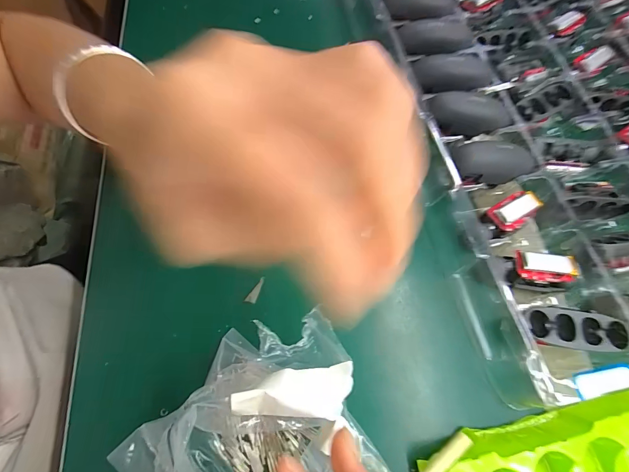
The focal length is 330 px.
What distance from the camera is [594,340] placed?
20.5 cm

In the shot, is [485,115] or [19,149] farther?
[19,149]

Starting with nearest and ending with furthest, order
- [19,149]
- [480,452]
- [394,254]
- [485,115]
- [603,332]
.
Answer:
[394,254], [480,452], [603,332], [485,115], [19,149]

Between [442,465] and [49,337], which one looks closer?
[442,465]

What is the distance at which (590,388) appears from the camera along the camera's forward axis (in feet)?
0.608

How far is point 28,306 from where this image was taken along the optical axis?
32.0cm

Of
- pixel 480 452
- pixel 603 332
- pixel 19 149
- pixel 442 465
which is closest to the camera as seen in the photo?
pixel 442 465

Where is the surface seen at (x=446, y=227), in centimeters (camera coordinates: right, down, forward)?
(10.0, -0.7, 25.4)

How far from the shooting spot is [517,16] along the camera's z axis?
0.316m

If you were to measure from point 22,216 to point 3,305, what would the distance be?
0.431 m

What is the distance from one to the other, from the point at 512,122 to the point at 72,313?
442mm

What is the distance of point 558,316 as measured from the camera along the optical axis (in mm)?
210

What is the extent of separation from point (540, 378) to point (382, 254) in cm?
15.5

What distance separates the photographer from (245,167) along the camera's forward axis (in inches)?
3.67

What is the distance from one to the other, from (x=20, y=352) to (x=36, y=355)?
0.012 metres

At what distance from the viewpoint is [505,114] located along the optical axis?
264 mm

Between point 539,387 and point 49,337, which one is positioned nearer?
point 539,387

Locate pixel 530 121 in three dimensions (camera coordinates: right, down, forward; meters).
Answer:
(0.174, -0.092, 0.268)

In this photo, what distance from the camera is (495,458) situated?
0.176m

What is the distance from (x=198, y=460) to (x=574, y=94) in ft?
1.288

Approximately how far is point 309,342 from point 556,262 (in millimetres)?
171

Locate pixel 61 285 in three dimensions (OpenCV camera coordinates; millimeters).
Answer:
(-272, 53, 360)

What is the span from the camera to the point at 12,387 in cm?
25.7
